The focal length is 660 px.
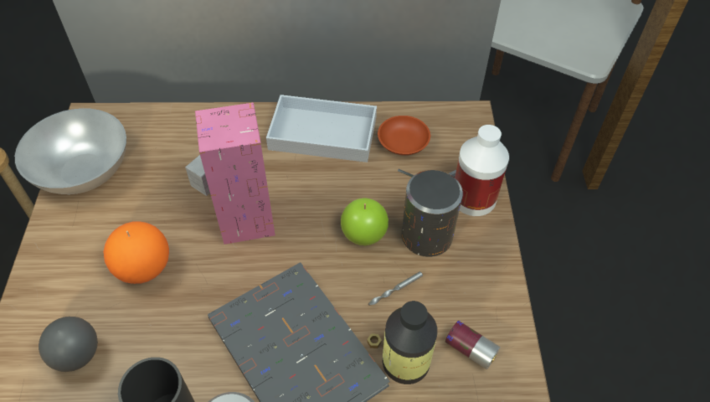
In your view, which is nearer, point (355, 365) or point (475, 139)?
point (355, 365)

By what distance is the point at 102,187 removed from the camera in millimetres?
999

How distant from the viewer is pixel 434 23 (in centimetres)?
111.7

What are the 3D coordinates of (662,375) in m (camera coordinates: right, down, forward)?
(0.828, 0.470, 1.766)

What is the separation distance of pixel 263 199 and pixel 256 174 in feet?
0.17

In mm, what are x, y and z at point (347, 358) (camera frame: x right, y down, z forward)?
(-9, 196, 818)

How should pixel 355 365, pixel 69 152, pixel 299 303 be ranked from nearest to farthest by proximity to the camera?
pixel 355 365 → pixel 299 303 → pixel 69 152

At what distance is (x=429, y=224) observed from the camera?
2.821ft

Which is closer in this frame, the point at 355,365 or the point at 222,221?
the point at 355,365

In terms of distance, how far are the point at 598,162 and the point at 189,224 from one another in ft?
4.92

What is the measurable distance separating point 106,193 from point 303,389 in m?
0.44

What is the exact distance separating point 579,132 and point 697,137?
1.348 feet

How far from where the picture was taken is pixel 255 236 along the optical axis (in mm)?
938

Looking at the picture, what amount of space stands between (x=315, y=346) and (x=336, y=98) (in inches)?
22.34

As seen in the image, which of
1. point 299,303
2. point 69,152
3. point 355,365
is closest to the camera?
point 355,365

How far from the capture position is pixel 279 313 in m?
0.85

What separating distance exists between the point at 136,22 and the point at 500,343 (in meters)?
0.78

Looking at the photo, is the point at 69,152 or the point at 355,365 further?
the point at 69,152

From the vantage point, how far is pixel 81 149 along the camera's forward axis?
1.04 metres

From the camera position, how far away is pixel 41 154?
1.01m

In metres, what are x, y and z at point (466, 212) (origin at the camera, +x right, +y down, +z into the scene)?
(0.165, 0.017, 0.969)

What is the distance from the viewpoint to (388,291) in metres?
0.89

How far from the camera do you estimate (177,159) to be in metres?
1.03
